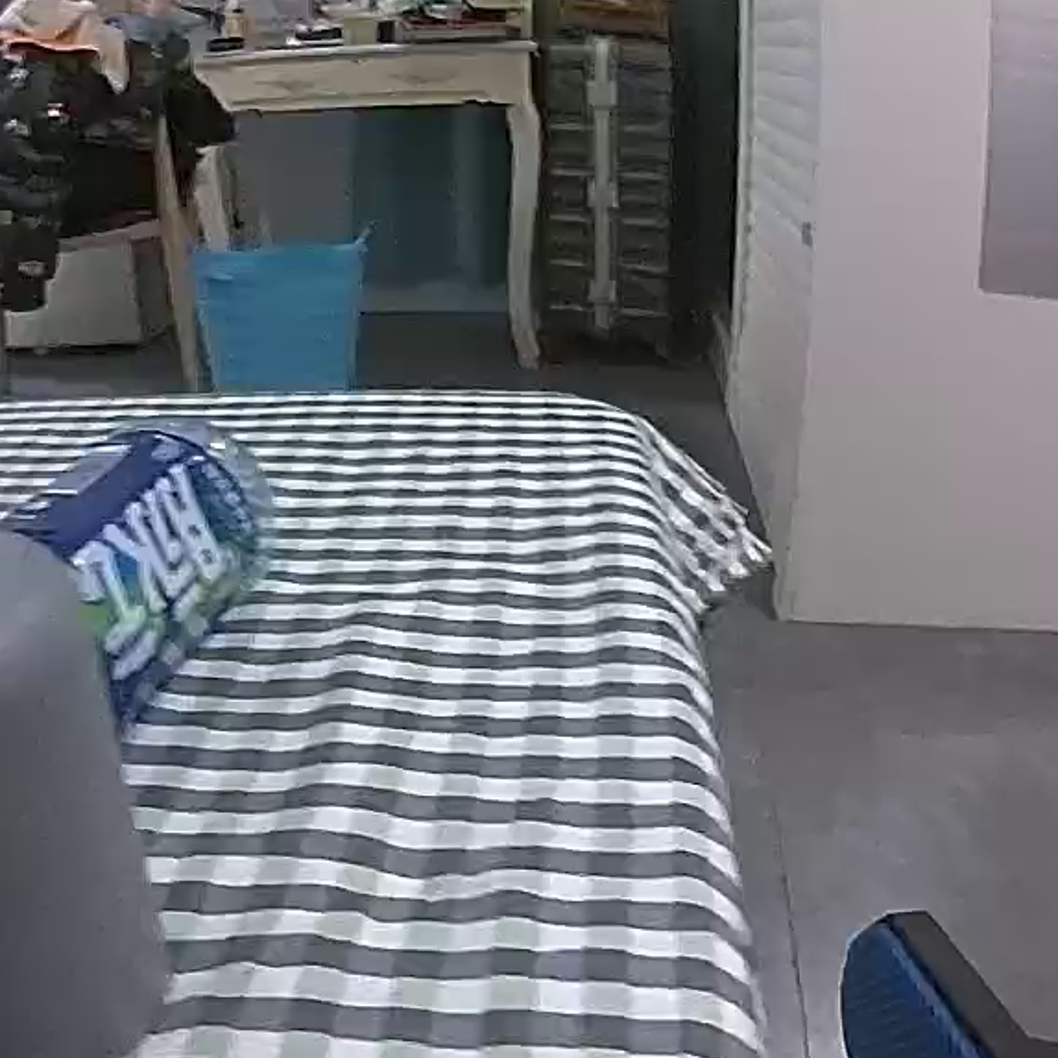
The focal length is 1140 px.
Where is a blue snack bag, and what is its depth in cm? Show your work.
Position in the image: (161, 512)
Edges: (102, 445), (208, 630)
Size in pixels = √((208 − 102)² + (630 − 445)²) = 213 px
True size ≈ 6.7 cm
Distance = focal length × true size / size in pixels = 1140 × 6.7 / 213 = 35.9 cm
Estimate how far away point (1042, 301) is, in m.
1.151
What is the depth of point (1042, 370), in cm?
119.0
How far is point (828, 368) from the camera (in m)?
1.249
